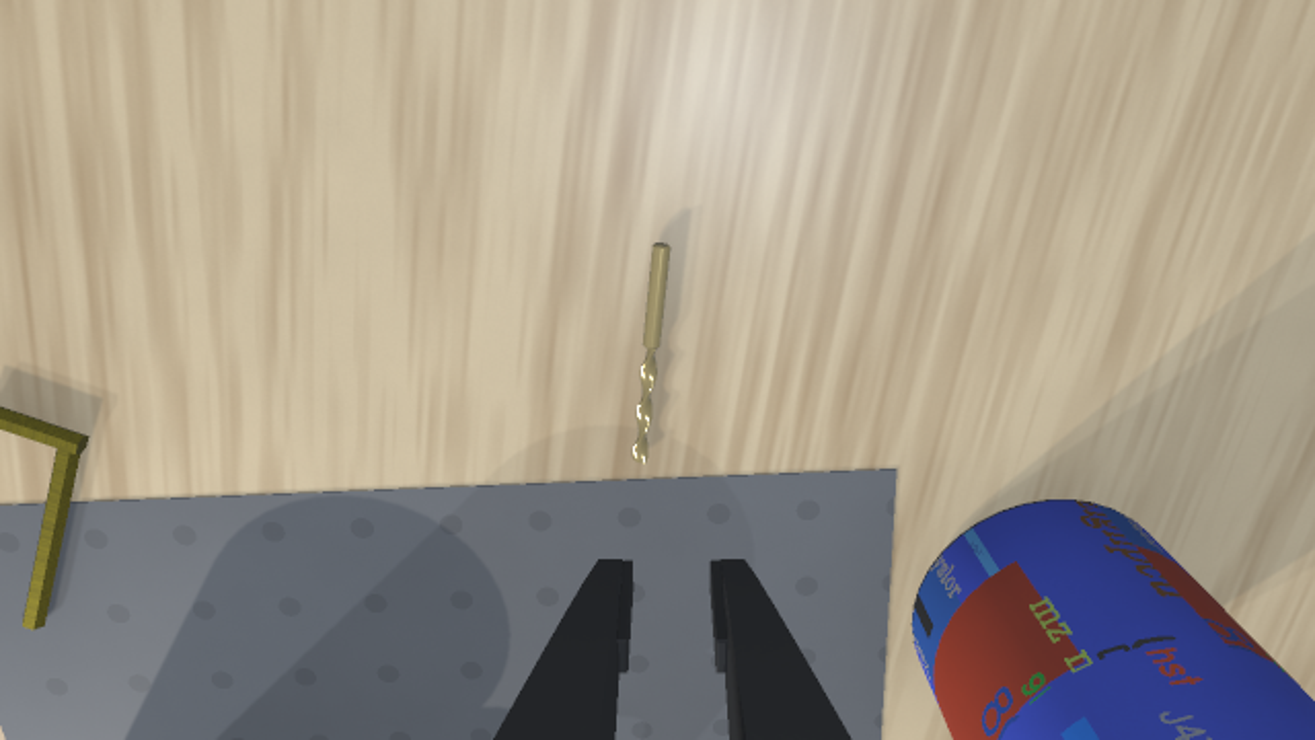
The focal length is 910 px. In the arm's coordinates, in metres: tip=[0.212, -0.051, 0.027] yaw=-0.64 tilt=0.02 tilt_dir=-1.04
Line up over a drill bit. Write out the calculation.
Drill bit: pixel (652, 344)
Going straight down, the gripper lands at: (664, 396)
Offset right in the picture ≈ -0.003 m
Offset up in the picture ≈ 0.016 m
Picture right, in the arm's axes = (cos(yaw), sin(yaw)) = (cos(-0.64), sin(-0.64)) = (0.802, -0.597)
Picture up, in the arm's axes = (-sin(yaw), cos(yaw)) = (0.597, 0.802)
Move = offset right · picture right + offset up · picture up = -0.003 · (0.802, -0.597) + 0.016 · (0.597, 0.802) = (0.007, 0.015) m
Goal = tip + move = (0.212, -0.051) + (0.007, 0.015) = (0.219, -0.036) m
Length of the move = √(0.007² + 0.015²) = 0.017 m
Lined up already (within 0.02 m)? 0.017 < 0.02, so yes
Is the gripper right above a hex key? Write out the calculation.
Hex key: pixel (54, 504)
Going straight down, the gripper lands at: (664, 396)
Offset right in the picture ≈ -0.164 m
Offset up in the picture ≈ -0.027 m
Picture right, in the arm's axes = (cos(yaw), sin(yaw)) = (cos(-0.64), sin(-0.64)) = (0.802, -0.597)
Picture up, in the arm's axes = (-sin(yaw), cos(yaw)) = (0.597, 0.802)
Move = offset right · picture right + offset up · picture up = -0.164 · (0.802, -0.597) + (-0.027) · (0.597, 0.802) = (-0.148, 0.076) m
Goal = tip + move = (0.212, -0.051) + (-0.148, 0.076) = (0.064, 0.025) m
Length of the move = √((-0.148)² + 0.076²) = 0.166 m
Lined up (within 0.02 m)? 0.166 ≥ 0.02, so no
